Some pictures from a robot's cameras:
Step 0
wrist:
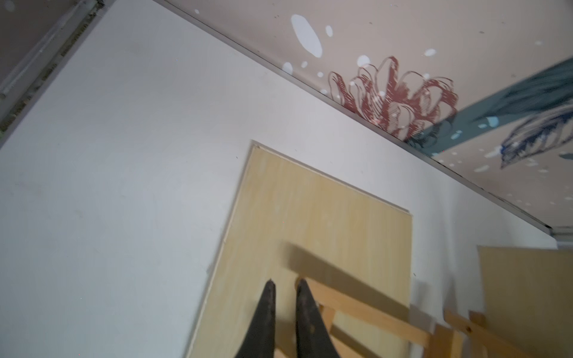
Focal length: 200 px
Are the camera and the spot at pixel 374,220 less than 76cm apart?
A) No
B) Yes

B

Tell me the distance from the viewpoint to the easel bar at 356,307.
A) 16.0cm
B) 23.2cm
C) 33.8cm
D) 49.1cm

B

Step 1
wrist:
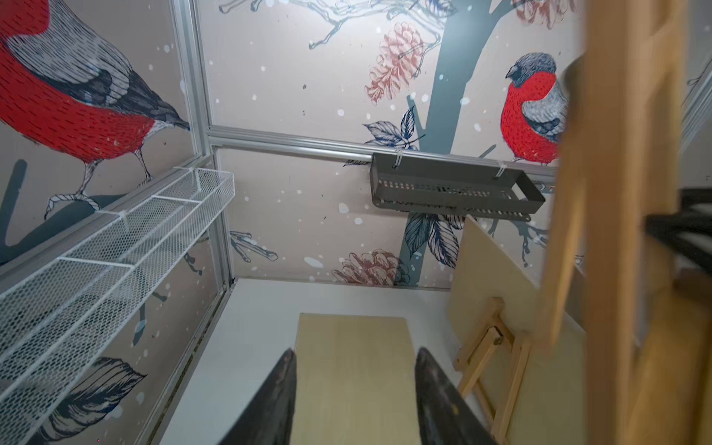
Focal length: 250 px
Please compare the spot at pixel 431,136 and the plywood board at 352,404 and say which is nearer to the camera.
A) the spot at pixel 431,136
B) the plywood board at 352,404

B

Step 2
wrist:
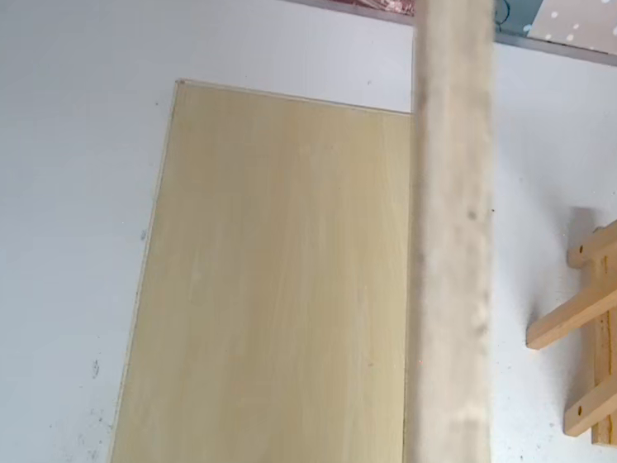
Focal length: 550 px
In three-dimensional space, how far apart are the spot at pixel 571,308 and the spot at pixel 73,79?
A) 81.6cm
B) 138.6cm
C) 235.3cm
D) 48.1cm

D

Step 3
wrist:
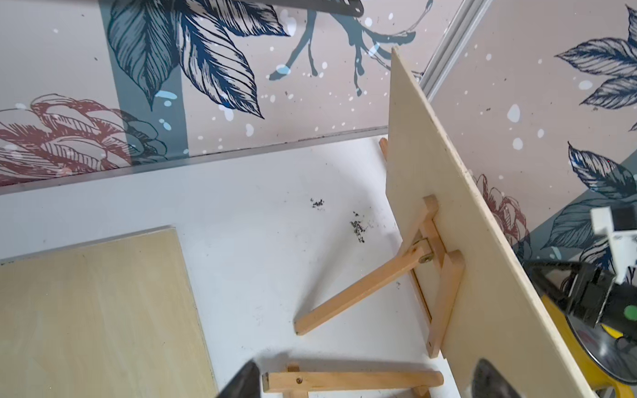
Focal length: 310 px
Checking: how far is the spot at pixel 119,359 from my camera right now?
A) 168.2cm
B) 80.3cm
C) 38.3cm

C

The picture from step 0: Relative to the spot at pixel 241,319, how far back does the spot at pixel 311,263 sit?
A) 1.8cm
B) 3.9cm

B

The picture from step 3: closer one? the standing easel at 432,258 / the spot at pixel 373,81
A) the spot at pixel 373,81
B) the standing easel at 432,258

B

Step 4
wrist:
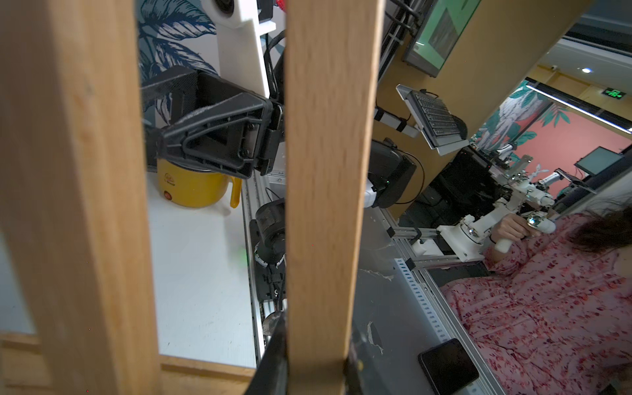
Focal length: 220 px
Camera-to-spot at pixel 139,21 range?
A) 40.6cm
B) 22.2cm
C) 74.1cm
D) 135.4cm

A

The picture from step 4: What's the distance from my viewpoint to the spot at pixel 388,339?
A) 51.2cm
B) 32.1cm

A

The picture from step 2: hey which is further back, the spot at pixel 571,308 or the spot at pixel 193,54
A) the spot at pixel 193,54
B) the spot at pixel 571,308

A

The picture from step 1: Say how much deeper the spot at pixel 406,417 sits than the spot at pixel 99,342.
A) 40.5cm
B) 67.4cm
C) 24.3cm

C

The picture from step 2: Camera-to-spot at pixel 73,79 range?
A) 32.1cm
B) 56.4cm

B

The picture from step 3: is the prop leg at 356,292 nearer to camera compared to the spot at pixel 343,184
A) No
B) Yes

B

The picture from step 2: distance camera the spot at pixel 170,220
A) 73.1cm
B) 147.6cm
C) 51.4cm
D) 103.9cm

C

